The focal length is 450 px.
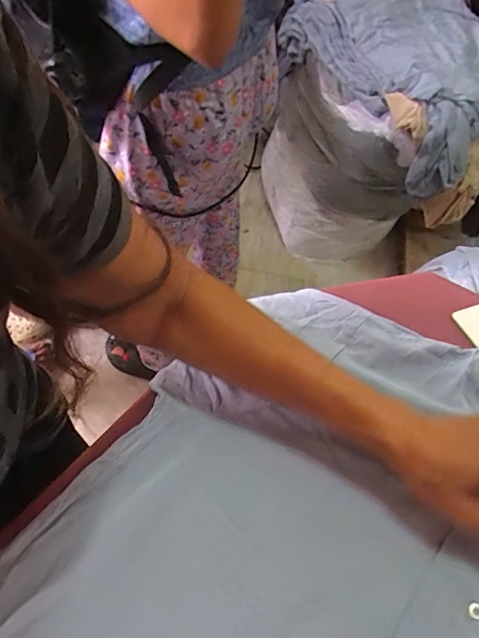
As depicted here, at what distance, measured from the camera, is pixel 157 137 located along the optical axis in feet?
2.18

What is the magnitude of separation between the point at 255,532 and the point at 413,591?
0.394ft

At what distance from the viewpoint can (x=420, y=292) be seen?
48.5 cm

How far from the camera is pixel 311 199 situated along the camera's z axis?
4.871 ft

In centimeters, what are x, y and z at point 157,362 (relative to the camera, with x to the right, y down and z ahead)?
(-21.4, 11.6, 120.5)

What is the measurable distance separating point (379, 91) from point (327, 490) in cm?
105.9

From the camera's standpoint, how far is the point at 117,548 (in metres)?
0.33

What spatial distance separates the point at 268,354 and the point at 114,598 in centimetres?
20.2

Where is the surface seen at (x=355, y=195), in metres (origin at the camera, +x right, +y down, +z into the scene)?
(0.352, -0.370, 1.376)

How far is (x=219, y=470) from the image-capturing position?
1.187ft

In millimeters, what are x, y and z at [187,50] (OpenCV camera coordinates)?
(-50, -264, 470)

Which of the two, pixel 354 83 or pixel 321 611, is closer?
pixel 321 611

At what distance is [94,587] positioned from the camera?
1.023ft

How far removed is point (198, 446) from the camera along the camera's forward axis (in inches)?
14.59

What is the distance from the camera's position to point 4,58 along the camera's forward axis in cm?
17.8

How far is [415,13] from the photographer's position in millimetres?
1143

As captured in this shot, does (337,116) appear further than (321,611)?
Yes

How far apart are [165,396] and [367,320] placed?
20.9 cm

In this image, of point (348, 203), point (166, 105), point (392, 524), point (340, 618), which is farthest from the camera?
point (348, 203)

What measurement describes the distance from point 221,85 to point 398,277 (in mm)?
366

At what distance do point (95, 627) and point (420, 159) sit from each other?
1.14m

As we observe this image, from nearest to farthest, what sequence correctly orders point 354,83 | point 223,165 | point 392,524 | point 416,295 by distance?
point 392,524
point 416,295
point 223,165
point 354,83

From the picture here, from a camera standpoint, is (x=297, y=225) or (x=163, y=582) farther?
(x=297, y=225)
